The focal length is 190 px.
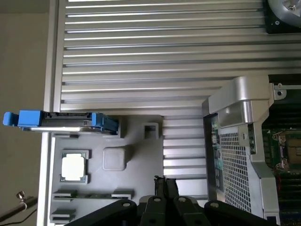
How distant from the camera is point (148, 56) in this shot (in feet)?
1.321

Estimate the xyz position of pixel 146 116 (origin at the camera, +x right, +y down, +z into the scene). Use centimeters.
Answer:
(-0.8, 0.4, 38.1)

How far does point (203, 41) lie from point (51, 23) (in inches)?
13.55

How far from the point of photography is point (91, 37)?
411 millimetres

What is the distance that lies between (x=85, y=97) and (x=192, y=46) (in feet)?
0.841

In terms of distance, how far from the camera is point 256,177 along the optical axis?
8.21 inches

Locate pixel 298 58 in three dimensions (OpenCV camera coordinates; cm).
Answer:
(32.4, -12.4, 40.0)

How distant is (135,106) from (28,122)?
0.204 metres

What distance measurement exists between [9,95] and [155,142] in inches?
53.76

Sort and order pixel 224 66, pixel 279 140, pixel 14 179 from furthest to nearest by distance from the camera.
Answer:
pixel 14 179
pixel 224 66
pixel 279 140

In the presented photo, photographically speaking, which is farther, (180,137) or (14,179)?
(14,179)

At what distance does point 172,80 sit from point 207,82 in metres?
0.073

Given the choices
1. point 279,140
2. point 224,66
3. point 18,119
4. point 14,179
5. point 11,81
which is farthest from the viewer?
point 11,81

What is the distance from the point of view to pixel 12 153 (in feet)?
4.024

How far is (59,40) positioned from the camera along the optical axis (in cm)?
41.1

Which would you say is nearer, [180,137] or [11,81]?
[180,137]

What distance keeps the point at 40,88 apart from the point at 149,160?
123.4 cm

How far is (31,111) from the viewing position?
22.5 centimetres

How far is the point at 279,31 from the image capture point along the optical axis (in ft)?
1.318

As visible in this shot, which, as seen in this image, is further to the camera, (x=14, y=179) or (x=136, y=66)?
(x=14, y=179)

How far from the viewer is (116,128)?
332 mm

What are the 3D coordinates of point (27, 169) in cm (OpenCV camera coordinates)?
(-81.0, 35.7, 120.9)

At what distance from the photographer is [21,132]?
1.244m
